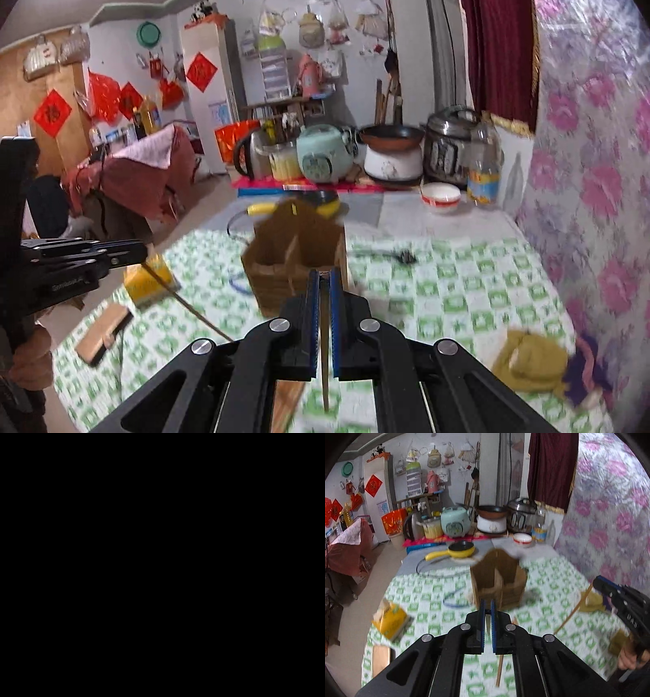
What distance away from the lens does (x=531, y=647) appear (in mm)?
55

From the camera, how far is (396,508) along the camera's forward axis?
1.61 m

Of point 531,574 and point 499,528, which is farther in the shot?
point 499,528

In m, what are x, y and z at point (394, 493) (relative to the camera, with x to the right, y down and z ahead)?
(-1.762, -1.470, 1.502)

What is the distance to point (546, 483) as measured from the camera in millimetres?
721

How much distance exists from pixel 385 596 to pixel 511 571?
54.8 centimetres

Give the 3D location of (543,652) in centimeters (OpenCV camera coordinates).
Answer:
(3.2, 4.7, 5.6)

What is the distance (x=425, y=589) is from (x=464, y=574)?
0.601ft

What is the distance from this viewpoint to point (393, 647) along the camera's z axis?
0.805 feet

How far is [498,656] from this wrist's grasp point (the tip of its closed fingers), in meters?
0.23

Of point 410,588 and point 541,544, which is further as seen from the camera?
point 541,544

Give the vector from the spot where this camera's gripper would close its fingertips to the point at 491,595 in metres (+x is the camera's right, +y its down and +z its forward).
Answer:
(0.010, 0.030, 0.198)

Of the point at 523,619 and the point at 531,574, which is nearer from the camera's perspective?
the point at 523,619

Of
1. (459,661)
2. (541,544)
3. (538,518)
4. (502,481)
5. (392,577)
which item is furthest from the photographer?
(502,481)

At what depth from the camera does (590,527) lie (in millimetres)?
471

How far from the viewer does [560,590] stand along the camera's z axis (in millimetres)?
453

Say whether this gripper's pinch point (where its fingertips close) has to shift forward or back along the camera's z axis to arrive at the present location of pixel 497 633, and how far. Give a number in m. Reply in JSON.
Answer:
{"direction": "back", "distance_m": 0.058}

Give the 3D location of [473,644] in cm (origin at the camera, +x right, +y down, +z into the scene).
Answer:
(-0.9, 4.3, 6.4)

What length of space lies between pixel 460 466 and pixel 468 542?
1.92m

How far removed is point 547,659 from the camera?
48 mm

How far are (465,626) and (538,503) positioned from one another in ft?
3.66

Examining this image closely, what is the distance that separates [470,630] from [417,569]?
62.0 centimetres

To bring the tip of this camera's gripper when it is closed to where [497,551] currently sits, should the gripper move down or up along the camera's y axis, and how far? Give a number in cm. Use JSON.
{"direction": "up", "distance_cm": 8.6}

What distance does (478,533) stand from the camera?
915 mm

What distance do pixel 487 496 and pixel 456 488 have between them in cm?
60.9

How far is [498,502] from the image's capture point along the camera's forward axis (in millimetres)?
2096

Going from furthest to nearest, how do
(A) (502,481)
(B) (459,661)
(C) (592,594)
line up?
(A) (502,481) → (C) (592,594) → (B) (459,661)
